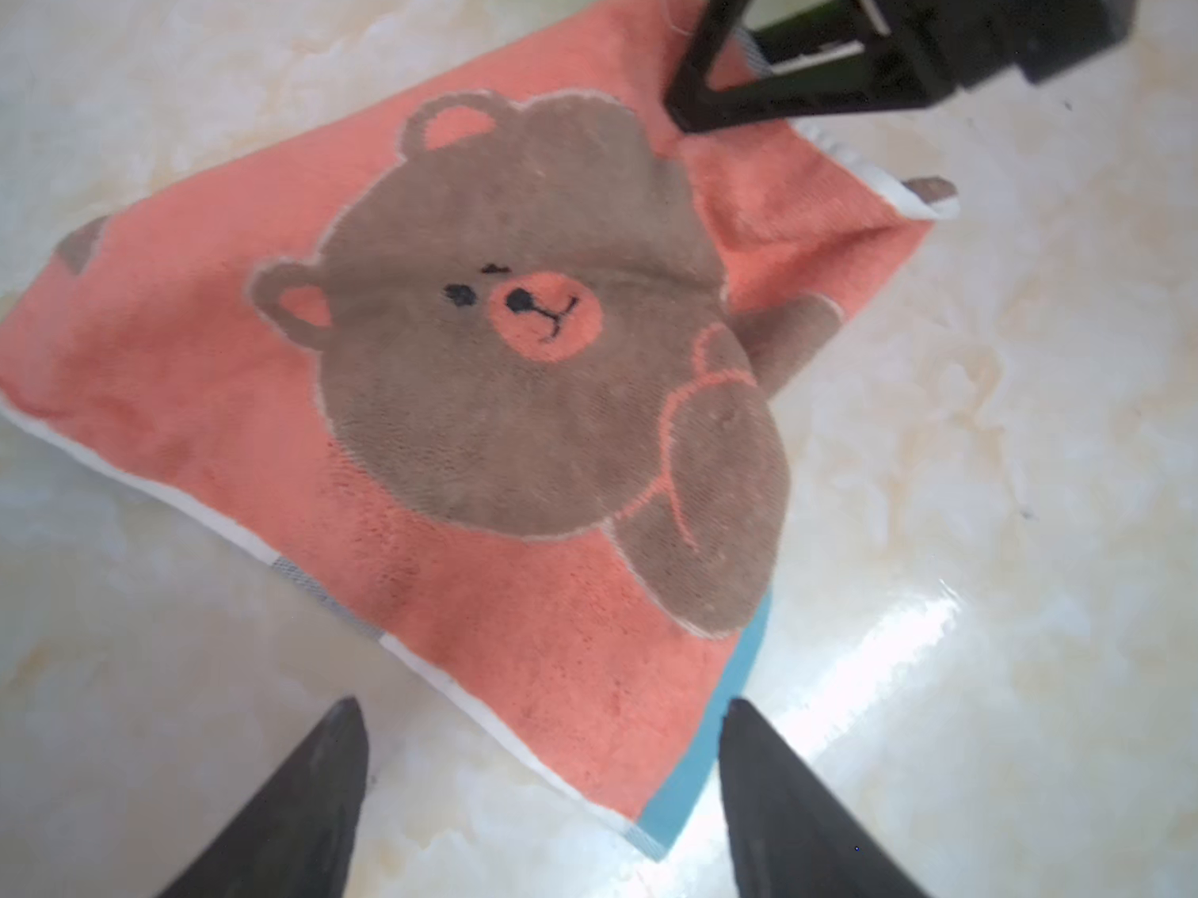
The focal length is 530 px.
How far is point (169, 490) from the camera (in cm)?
18.8
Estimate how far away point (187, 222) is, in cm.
17.2
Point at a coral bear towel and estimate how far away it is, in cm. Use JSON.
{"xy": [433, 345], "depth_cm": 17.8}
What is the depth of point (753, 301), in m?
0.190
